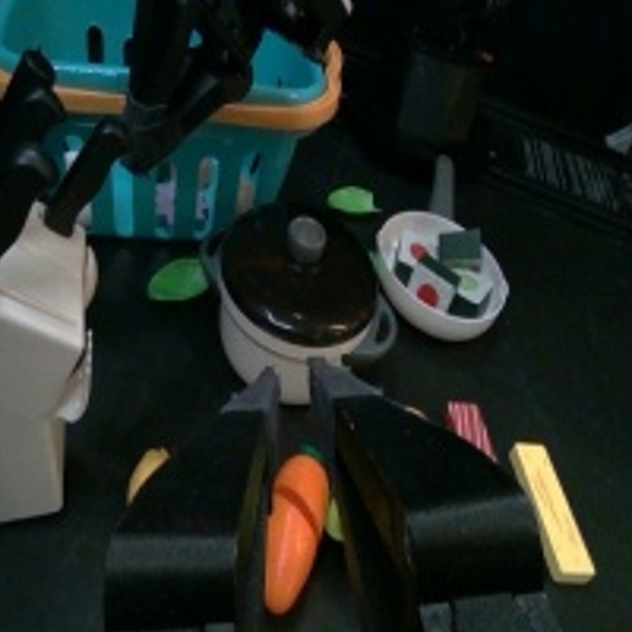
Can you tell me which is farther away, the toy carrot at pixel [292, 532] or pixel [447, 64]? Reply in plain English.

Pixel [447, 64], it's more distant.

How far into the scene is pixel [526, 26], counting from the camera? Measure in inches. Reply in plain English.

Around 30.2 inches.

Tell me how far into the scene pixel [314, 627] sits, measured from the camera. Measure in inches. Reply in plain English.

Close to 11.2 inches.

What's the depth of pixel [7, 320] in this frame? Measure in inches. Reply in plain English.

8.3 inches or so.

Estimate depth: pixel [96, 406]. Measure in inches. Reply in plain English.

The camera is 13.1 inches from pixel [96, 406].

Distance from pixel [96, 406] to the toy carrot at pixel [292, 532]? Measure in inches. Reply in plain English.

About 6.1 inches.

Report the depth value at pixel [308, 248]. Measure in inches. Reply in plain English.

About 13.1 inches from the camera.

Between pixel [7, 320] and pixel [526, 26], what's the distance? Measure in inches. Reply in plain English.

31.3 inches

